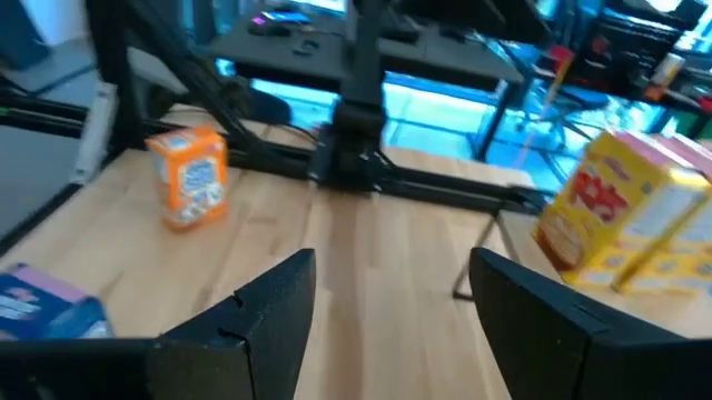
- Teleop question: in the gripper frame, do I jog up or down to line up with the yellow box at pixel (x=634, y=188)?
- Down.
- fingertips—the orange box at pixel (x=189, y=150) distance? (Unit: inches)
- Roughly 15.0 in.
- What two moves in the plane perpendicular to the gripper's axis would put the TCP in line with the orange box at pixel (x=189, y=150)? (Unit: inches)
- Left 8.4 in, down 1.5 in.
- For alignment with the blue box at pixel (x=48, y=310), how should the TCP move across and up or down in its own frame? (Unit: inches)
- Left 8.5 in, down 3.7 in.
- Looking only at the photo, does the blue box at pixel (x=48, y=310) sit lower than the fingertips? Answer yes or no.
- Yes.
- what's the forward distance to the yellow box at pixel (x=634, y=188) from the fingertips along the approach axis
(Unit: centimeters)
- Roughly 15.8 cm.
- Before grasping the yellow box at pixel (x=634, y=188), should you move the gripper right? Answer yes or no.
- Yes.
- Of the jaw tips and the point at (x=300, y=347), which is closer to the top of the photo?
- The jaw tips.
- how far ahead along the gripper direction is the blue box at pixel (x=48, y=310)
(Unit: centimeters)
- Roughly 9.6 cm.
